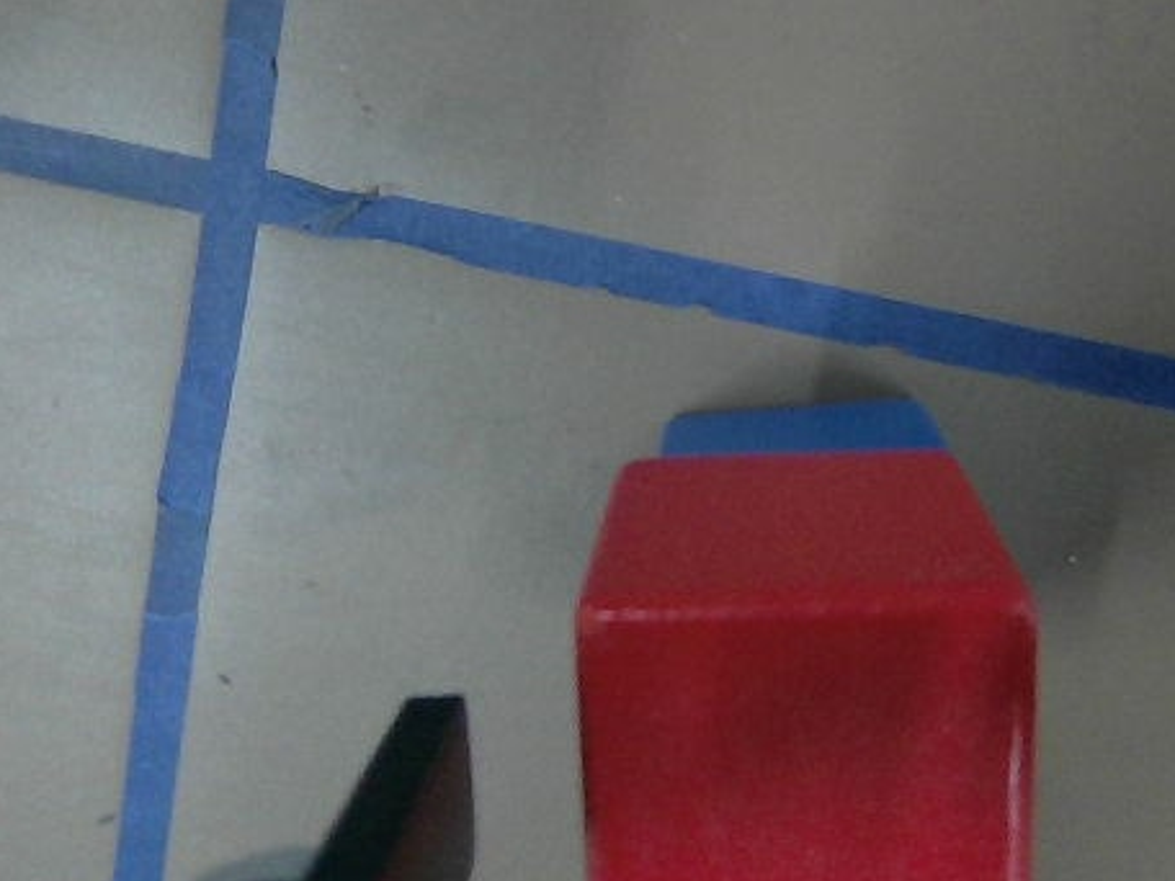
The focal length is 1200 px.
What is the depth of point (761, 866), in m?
0.13
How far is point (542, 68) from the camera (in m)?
0.21
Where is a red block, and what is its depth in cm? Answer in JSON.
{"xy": [810, 624], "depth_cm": 12.9}
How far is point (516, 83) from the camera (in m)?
0.21
